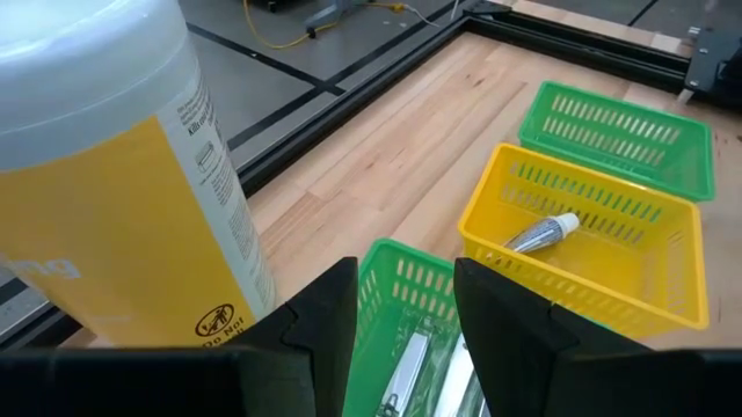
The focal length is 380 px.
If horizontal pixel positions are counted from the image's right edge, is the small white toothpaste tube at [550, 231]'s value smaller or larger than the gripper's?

smaller

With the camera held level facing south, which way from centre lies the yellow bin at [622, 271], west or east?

west

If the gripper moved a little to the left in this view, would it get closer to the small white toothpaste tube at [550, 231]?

no

